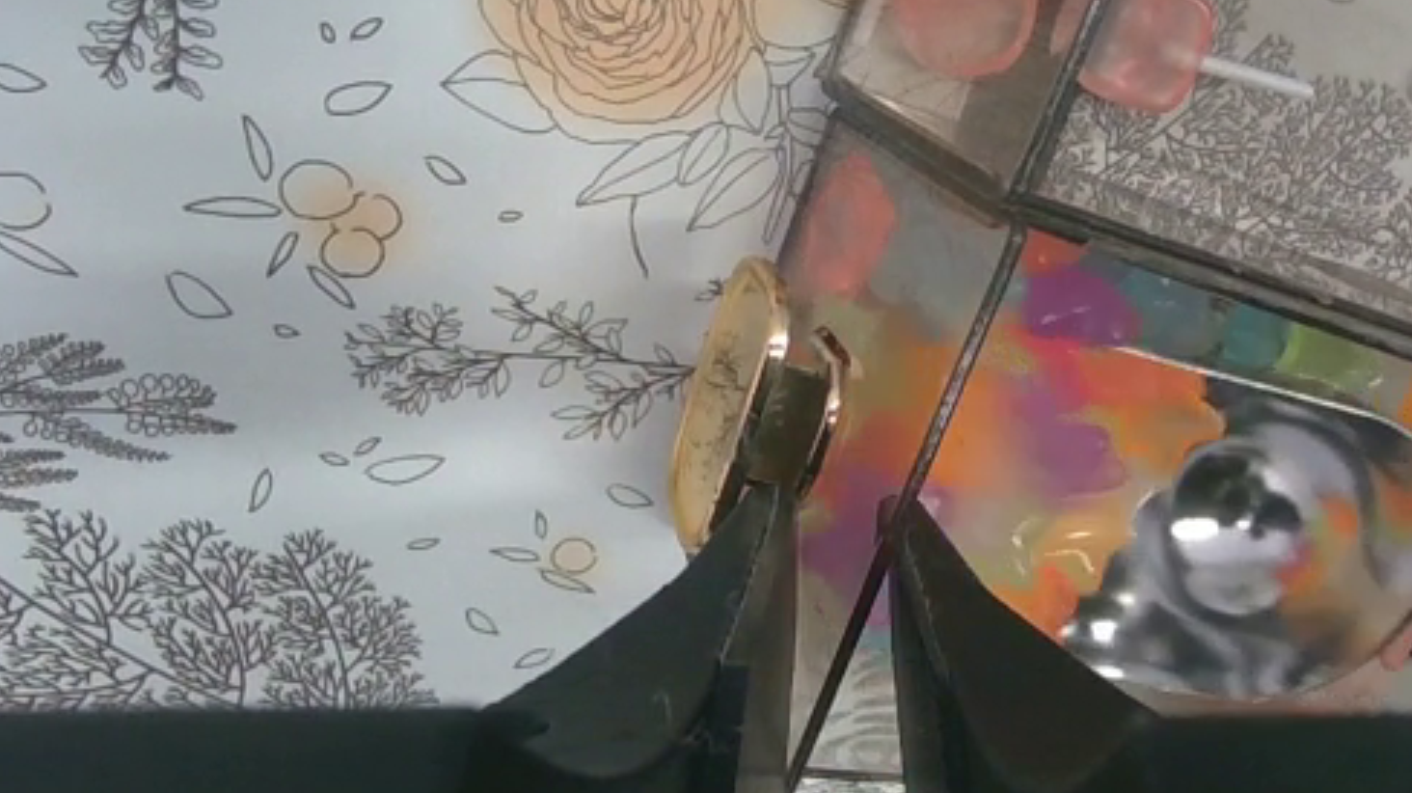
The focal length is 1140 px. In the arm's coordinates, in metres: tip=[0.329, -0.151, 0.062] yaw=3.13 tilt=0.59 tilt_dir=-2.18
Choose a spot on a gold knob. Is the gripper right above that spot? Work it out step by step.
Gold knob: pixel (765, 392)
Where the gripper would land: (837, 518)
Offset right in the image: about -0.007 m
Offset up in the image: about 0.016 m
Image right, in the arm's axes = (cos(yaw), sin(yaw)) = (cos(3.13), sin(3.13)) = (-1.000, 0.012)
Image up, in the arm's axes = (-sin(yaw), cos(yaw)) = (-0.012, -1.000)
Move = offset right * image right + offset up * image up = -0.007 * (-1.000, 0.012) + 0.016 * (-0.012, -1.000) = (0.007, -0.016) m
Target = tip + move = (0.329, -0.151) + (0.007, -0.016) = (0.336, -0.167) m
Length of the move = sqrt(0.007^2 + (-0.016)^2) = 0.017 m
Lined up (within 0.02 m)? 0.017 < 0.02, so yes
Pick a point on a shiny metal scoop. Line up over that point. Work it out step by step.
Shiny metal scoop: pixel (1291, 545)
Where the gripper would land: (837, 518)
Offset right in the image: about 0.095 m
Offset up in the image: about -0.033 m
Image right, in the arm's axes = (cos(yaw), sin(yaw)) = (cos(3.13), sin(3.13)) = (-1.000, 0.012)
Image up, in the arm's axes = (-sin(yaw), cos(yaw)) = (-0.012, -1.000)
Move = offset right * image right + offset up * image up = 0.095 * (-1.000, 0.012) + (-0.033) * (-0.012, -1.000) = (-0.095, 0.034) m
Target = tip + move = (0.329, -0.151) + (-0.095, 0.034) = (0.234, -0.117) m
Length of the move = sqrt((-0.095)^2 + 0.034^2) = 0.101 m
Already lined up (within 0.02 m)? 0.101 >= 0.02, so no
